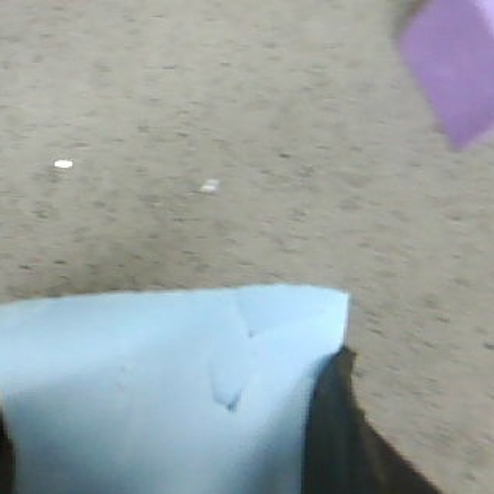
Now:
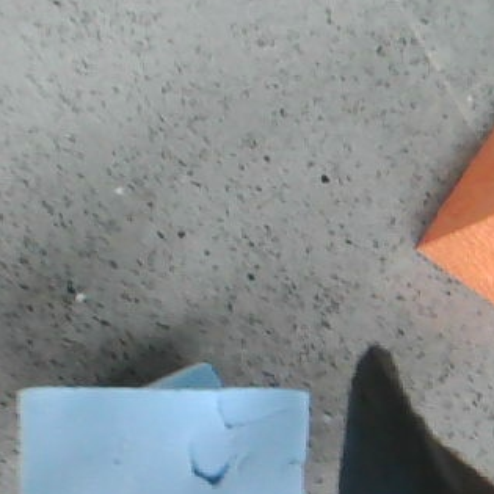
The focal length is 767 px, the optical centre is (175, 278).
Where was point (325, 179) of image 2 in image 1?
[490, 346]
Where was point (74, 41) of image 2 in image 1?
[294, 188]
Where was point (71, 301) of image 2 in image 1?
hidden
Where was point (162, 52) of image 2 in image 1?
[367, 209]
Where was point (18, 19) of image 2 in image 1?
[251, 161]
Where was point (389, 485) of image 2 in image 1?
on the gripper
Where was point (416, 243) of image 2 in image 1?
out of view
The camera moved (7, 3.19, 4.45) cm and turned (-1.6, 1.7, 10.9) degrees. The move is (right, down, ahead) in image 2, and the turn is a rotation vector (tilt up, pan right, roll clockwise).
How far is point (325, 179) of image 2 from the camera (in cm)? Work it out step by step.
Same point in image 1: (490, 346)
Lens distortion: small
Corrected for the turn = (490, 346) rotated by (1.6, -1.7, -10.9) degrees = (469, 266)
Disparity in x = 469 - 325 = 144 px
Pixels from centre = 469 - 175 = 294 px
Depth = (focal length * move right - pixels from centre * move ahead) / disparity = (767 * 7 - 294 * 4.45) / 144 = (5369 - 1308.3) / 144 = 4060.7 / 144 = 28.2 cm
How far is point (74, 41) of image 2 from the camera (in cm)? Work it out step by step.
Same point in image 1: (294, 188)
Lens distortion: small
Corrected for the turn = (294, 188) rotated by (1.6, -1.7, -10.9) degrees = (250, 148)
Disparity in x = 250 - 74 = 176 px
Pixels from centre = 250 - 175 = 75 px
Depth = (focal length * move right - pixels from centre * move ahead) / disparity = (767 * 7 - 75 * 4.45) / 176 = (5369 - 333.75) / 176 = 5035.25 / 176 = 28.6 cm
